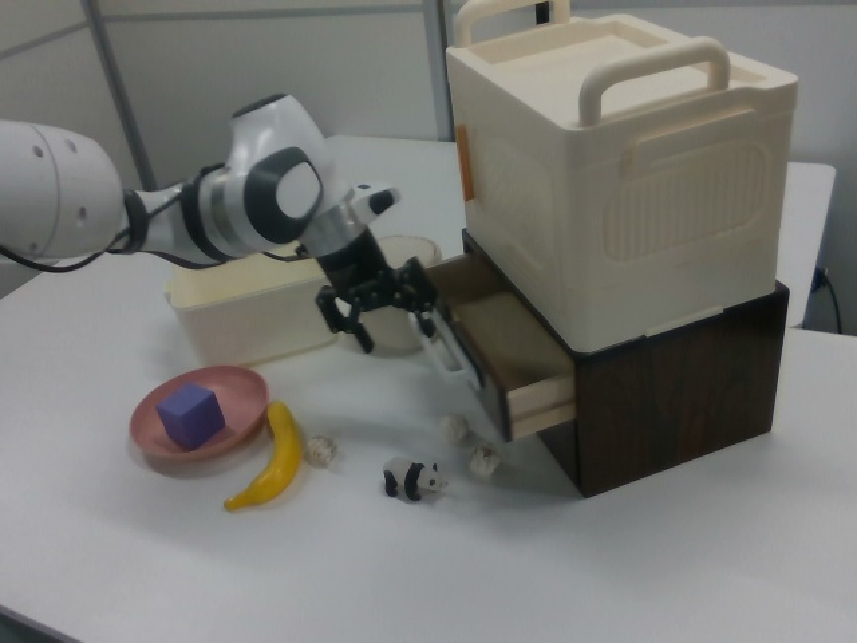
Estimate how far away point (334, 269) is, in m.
0.956
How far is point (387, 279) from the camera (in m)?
0.980
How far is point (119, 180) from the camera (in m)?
0.667
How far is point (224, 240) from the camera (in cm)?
83.9
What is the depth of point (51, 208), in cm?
61.0
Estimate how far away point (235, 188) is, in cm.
81.0
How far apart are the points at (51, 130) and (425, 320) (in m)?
0.501
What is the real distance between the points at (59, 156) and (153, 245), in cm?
23.1
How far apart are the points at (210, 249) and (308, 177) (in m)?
0.129
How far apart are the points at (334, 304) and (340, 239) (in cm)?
12.9
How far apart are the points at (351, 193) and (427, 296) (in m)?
0.154
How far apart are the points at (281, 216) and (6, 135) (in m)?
0.279
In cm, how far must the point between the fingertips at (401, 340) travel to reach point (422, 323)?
5.4
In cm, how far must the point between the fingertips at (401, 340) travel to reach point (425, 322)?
5.5
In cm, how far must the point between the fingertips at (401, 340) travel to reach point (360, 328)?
5.5
